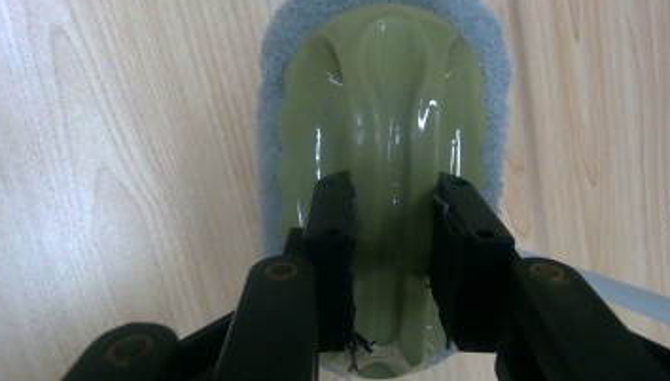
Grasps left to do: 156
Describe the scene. Two black gripper fingers are closed around the green plastic handle of what looks like a grey scrubbing sponge. It is over a light surface with a wood-grain pattern. A pale strip is partly visible at the right.
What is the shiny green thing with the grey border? It looks like a scrubbing sponge with a green plastic handle.
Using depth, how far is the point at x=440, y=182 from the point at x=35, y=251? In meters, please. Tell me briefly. Estimated: 0.175 metres.
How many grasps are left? 156 grasps
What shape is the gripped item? It is a long oval with a rounded top end.
